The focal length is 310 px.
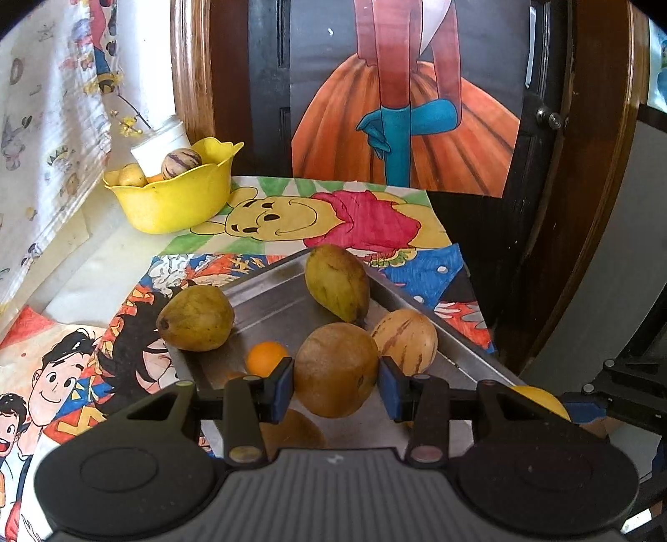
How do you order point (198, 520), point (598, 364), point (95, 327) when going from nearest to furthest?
1. point (198, 520)
2. point (95, 327)
3. point (598, 364)

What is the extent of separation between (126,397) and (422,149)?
768mm

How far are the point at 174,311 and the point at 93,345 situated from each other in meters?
0.13

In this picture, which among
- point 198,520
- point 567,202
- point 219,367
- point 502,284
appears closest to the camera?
point 198,520

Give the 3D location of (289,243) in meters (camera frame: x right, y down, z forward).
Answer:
(-0.057, -0.055, 0.371)

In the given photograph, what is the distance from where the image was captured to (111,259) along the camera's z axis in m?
0.35

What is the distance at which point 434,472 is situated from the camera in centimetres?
5.3

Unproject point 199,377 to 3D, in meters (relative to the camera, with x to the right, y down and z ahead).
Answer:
(-0.106, 0.068, 0.217)

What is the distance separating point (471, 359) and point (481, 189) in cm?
69.6

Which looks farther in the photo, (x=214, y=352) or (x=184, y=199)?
(x=184, y=199)

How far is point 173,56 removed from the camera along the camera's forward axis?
0.37 metres

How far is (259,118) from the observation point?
2.137 feet

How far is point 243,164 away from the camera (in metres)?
0.65

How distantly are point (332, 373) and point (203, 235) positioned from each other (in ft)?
1.10

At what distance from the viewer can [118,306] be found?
0.28 meters

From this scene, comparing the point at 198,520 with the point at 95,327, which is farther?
the point at 95,327

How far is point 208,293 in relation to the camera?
0.762 ft

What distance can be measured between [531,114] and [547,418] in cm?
87.4

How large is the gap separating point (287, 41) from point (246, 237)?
1.698ft

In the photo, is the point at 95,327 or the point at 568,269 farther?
the point at 568,269

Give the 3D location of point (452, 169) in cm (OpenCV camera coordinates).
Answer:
(30.4, -31.5, 72.8)

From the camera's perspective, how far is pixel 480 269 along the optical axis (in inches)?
36.61

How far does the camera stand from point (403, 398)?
0.10 meters
